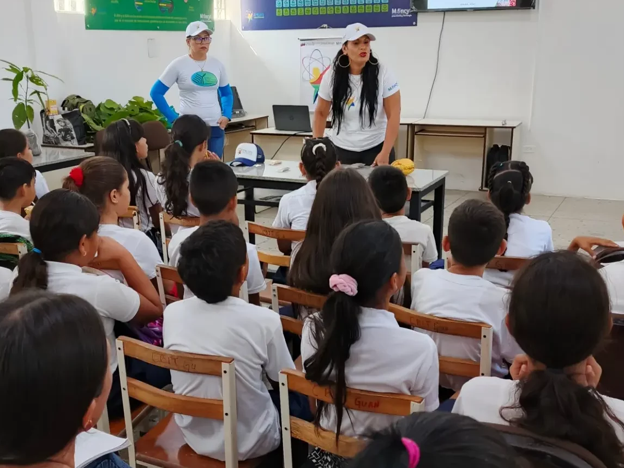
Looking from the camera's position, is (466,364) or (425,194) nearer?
(466,364)

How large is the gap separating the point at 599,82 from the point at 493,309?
16.9 ft

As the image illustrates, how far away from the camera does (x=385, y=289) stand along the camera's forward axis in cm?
146

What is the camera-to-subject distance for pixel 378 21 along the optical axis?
684cm

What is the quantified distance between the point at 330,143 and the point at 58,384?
8.01 ft

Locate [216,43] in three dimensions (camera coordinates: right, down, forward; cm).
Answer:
(-119, -237, 751)

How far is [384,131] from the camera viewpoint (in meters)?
3.81

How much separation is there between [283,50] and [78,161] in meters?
3.64

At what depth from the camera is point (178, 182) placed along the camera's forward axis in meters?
3.16

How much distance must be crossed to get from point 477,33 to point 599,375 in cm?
584

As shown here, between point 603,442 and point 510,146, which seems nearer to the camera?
point 603,442

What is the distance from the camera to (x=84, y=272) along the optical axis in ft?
6.23

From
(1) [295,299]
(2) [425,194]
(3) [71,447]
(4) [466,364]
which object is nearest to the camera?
(3) [71,447]

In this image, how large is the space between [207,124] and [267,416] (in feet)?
11.2

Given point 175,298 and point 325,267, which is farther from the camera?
point 175,298

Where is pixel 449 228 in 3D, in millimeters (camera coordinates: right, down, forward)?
(441, -18, 1955)

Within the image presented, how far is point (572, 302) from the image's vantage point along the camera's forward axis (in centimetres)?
116

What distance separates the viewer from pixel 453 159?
677cm

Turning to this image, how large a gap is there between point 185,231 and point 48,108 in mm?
3372

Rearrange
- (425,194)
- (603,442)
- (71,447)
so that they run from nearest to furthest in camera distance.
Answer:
(71,447) < (603,442) < (425,194)

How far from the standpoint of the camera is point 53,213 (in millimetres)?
1807

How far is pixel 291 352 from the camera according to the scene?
2321mm

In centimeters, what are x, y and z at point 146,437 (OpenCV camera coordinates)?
(-45, 56, 165)
